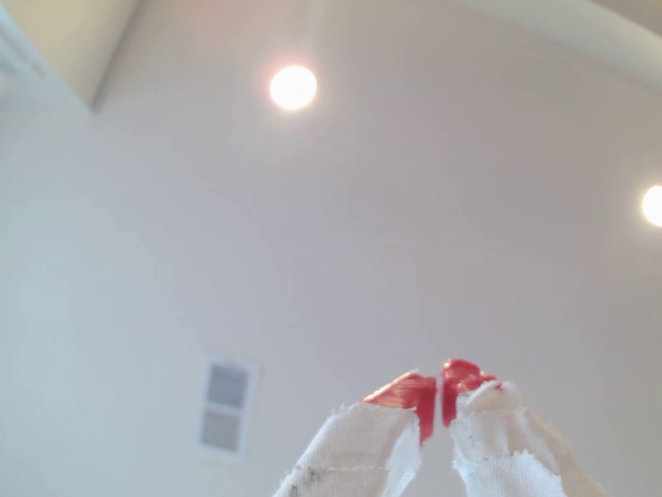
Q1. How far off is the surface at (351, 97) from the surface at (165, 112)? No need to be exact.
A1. 0.4 meters

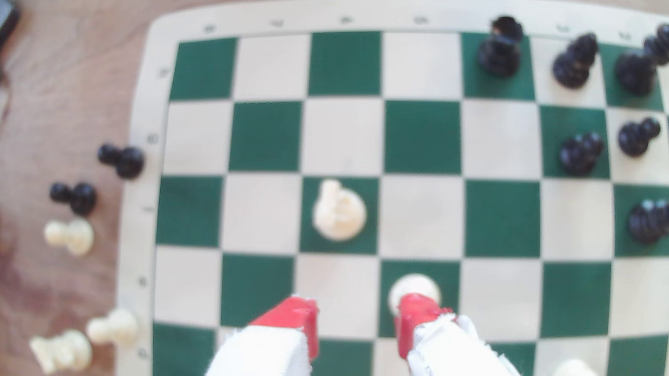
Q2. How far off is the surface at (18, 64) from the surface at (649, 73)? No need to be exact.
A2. 0.4 meters

